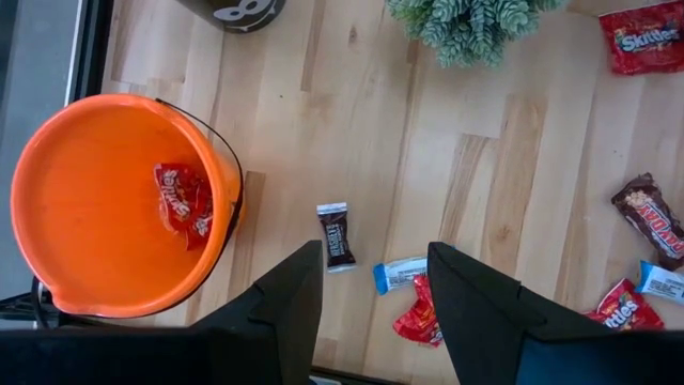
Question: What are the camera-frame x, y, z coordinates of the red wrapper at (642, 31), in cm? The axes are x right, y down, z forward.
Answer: (30.0, -16.6, 34.6)

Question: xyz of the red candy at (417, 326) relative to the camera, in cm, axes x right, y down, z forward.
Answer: (7.4, 13.5, 35.6)

